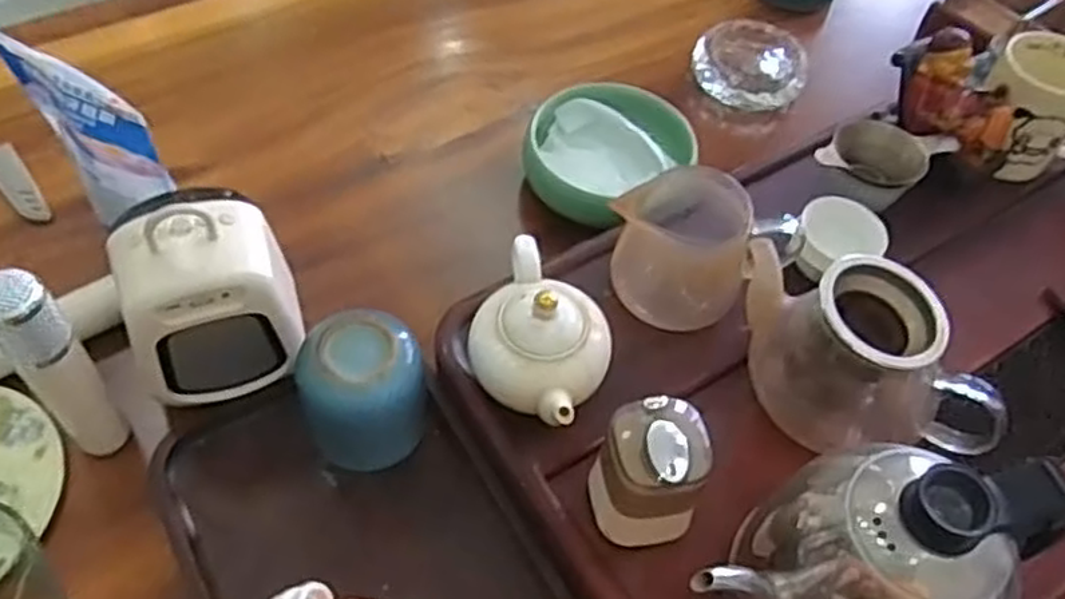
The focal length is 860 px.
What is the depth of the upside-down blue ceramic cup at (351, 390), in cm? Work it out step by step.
Edges: (361, 308), (361, 472)
Physical size ≈ 10.7 cm
Size in pixels = 472 - 308 = 164 px
Depth = focal length * physical size / size in pixels = 860 * 10.7 / 164 = 56.1 cm
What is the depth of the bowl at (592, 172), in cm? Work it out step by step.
Edges: (521, 155), (698, 155)
Physical size ≈ 15.5 cm
Size in pixels = 698 - 521 = 177 px
Depth = focal length * physical size / size in pixels = 860 * 15.5 / 177 = 75.3 cm
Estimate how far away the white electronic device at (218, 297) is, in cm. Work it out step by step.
Edges: (178, 189), (235, 398)
Physical size ≈ 14.4 cm
Size in pixels = sqrt((235 - 178)^2 + (398 - 189)^2) = 217 px
Depth = focal length * physical size / size in pixels = 860 * 14.4 / 217 = 57.1 cm
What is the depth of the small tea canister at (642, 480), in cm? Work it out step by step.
Edges: (650, 396), (650, 546)
Physical size ≈ 8.9 cm
Size in pixels = 546 - 396 = 150 px
Depth = focal length * physical size / size in pixels = 860 * 8.9 / 150 = 51.0 cm
